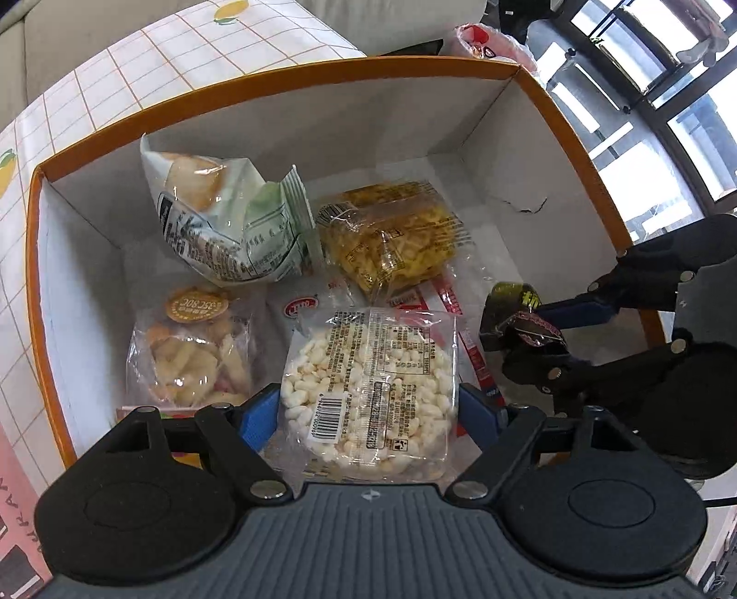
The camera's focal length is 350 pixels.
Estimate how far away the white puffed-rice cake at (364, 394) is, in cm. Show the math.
Physical size ≈ 6.9 cm
Endpoints: (281, 394), (455, 394)
Size in pixels = 455 − 281 = 174 px
Distance = focal length × physical size ÷ size in pixels = 350 × 6.9 ÷ 174 = 13.9 cm
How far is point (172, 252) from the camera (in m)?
0.210
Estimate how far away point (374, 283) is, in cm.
20.8
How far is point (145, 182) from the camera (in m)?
0.159
